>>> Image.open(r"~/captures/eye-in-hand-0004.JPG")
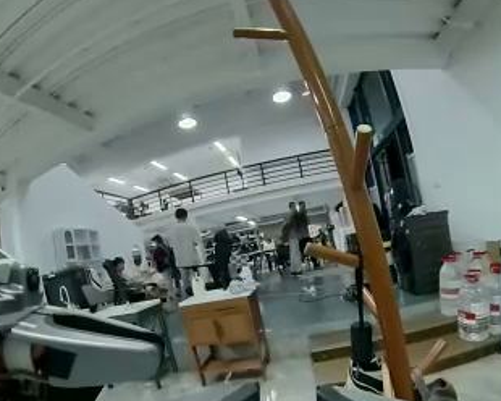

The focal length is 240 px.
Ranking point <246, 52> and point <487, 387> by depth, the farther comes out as point <246, 52>.
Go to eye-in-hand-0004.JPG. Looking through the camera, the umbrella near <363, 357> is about 0.28 m away.
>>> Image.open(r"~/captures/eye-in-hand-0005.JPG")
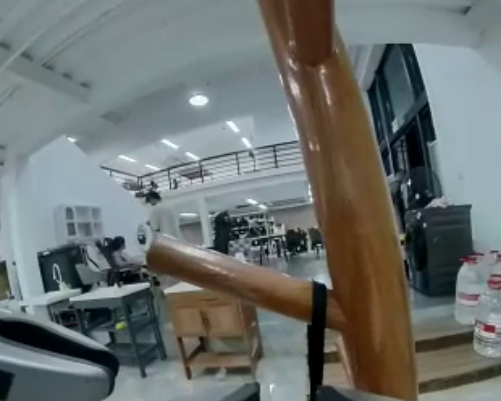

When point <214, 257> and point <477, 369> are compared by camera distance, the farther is point <477, 369>.
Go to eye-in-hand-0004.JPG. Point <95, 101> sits 2.36 m from the camera.
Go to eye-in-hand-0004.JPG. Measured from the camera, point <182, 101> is 2.39 m away.
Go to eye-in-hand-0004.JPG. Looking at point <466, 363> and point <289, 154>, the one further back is point <289, 154>.
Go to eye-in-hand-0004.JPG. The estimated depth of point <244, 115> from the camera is 6.47 m.
